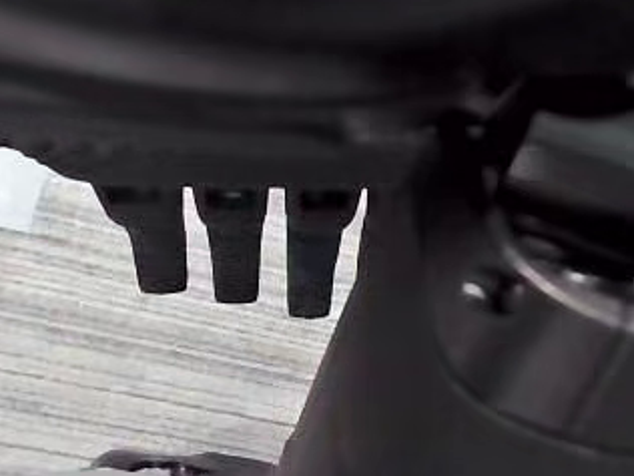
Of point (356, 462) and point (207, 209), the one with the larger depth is point (207, 209).
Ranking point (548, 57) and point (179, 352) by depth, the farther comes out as point (179, 352).
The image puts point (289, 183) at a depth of 6.9 centimetres.
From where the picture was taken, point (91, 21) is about 4.7 centimetres away.
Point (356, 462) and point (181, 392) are 57.9 centimetres apart.
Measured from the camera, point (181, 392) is 61.5 centimetres away.
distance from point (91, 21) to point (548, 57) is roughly 3.5 centimetres
